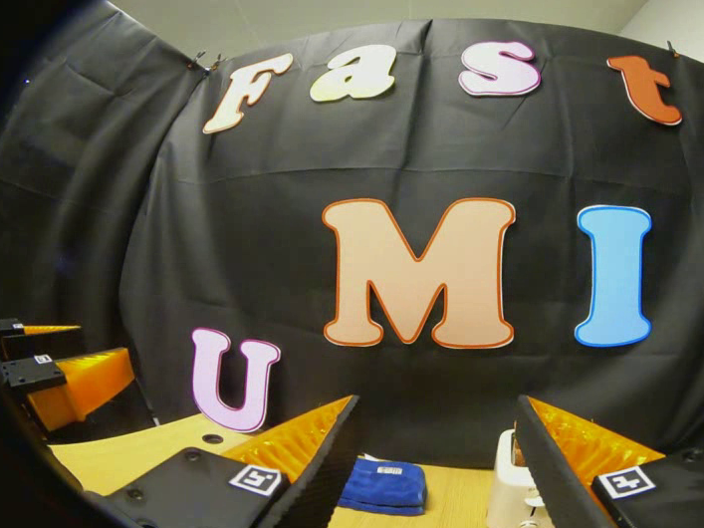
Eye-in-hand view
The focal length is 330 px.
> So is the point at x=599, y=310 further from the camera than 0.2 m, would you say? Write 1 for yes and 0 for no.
1
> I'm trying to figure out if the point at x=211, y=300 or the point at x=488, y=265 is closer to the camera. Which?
The point at x=488, y=265
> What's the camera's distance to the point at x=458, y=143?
About 0.605 m
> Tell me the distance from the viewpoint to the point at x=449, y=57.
About 0.674 m
